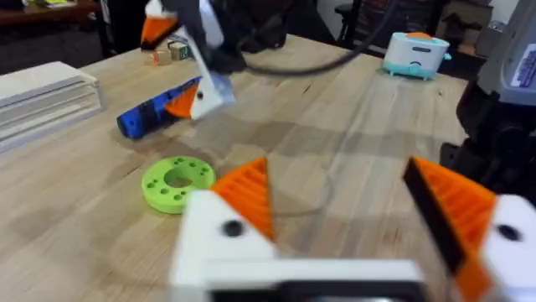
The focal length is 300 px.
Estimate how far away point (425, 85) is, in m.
0.75
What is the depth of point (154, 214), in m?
0.35
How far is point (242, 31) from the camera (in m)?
0.35
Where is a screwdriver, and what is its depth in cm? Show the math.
Location: (155, 113)
Edge pixels: (156, 95), (170, 124)
Apparent span = sqrt((170 - 156)^2 + (124 - 95)^2) = 32 px
Physical span ≈ 4.9 cm
Depth = focal length * physical span / apparent span = 300 * 4.9 / 32 = 45.9 cm
